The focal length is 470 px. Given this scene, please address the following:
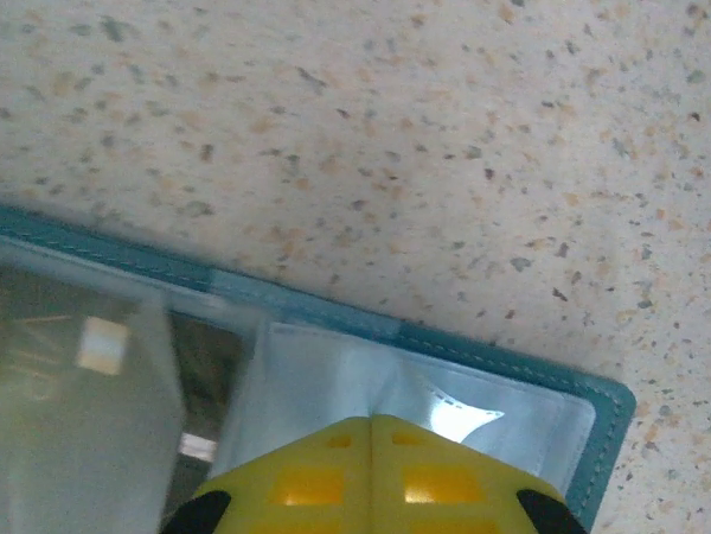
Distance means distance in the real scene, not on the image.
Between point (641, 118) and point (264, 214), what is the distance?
0.275ft

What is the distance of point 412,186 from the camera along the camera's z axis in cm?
9.9

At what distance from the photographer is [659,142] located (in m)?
0.10

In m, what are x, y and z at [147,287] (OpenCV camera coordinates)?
(-0.044, 0.004, 0.098)

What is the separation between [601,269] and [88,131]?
0.11m

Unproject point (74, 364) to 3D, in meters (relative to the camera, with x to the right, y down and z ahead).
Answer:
(-0.059, 0.021, 0.098)

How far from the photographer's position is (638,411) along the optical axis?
0.11m

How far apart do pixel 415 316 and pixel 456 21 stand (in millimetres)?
62

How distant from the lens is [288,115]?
96mm

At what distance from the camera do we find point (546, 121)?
98 mm

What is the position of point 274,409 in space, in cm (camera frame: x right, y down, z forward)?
(-1.8, 3.1, 10.2)

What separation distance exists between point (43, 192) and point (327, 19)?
6.9 centimetres

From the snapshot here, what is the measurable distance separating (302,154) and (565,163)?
0.186ft

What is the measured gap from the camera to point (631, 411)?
10.8cm

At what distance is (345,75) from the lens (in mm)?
95

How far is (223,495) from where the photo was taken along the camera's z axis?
63 millimetres

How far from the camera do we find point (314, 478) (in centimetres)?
7.1

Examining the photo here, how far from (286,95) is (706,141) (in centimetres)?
9.2
